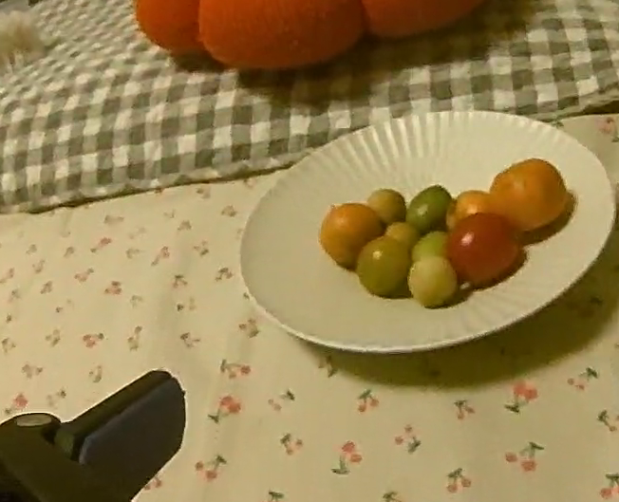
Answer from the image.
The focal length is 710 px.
How far is point (339,220) from where the picture was taken? Measure in centimetres. -> roughly 39.7 centimetres
How far is point (586,170) from where the picture was taken? Measure in centimetres. -> roughly 37.5 centimetres
How far is point (301,475) from where the picture was taken? Measure in centimetres. -> roughly 32.0 centimetres
How far is point (123,274) from where the picture was taken? Measure in centimetres. -> roughly 48.3 centimetres
How far is point (493,481) from where the picture was taken? Measure in centimetres. -> roughly 28.4 centimetres
How far is point (389,195) from where the picture was taken? Measure in centimetres. -> roughly 41.5 centimetres
Estimate the camera's range to point (376,162). Measure in centimetres. -> roughly 45.5 centimetres
